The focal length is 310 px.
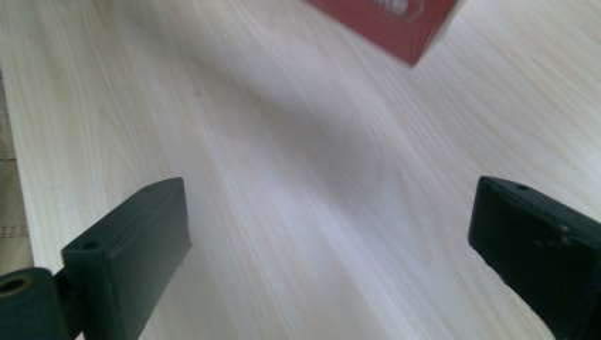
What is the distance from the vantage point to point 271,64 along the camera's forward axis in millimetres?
270

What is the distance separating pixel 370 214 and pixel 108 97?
23.7cm

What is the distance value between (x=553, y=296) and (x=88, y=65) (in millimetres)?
344

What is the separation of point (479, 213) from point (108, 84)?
29.5cm

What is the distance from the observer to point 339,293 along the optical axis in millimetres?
198

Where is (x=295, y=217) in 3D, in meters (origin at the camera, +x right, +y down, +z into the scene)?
(-0.003, 0.034, 0.218)

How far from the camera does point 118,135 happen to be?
0.247 m

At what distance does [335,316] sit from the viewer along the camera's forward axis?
0.194 metres

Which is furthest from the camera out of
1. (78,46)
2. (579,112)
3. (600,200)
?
(78,46)

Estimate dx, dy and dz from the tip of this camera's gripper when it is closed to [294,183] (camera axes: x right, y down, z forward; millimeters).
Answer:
(-13, 4, 116)

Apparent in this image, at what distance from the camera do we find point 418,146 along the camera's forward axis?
236 mm

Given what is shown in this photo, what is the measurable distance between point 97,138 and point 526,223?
280 mm

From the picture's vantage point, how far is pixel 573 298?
0.065 meters

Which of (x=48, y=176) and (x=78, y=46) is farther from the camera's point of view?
(x=78, y=46)

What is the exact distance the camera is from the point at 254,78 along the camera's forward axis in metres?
0.265

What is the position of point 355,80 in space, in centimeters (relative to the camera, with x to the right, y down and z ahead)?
(4.7, -7.6, 26.1)

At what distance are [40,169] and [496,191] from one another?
0.297m

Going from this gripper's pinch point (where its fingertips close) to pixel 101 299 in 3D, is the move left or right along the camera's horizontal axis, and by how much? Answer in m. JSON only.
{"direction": "left", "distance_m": 0.048}

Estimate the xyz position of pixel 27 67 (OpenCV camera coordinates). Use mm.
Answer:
(-245, -92, 275)

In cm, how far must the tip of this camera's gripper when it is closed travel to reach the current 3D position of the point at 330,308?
11.7

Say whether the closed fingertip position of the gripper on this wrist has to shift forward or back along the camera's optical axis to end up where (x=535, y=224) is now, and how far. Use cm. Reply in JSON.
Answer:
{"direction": "back", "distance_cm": 4.0}

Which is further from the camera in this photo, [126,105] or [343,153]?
[126,105]

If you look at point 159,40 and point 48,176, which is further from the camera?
point 159,40

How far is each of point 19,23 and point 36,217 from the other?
0.206 m

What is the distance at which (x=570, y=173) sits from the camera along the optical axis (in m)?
0.225

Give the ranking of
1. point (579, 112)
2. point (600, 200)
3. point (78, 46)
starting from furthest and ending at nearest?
point (78, 46)
point (579, 112)
point (600, 200)

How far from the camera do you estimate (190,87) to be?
10.36 inches
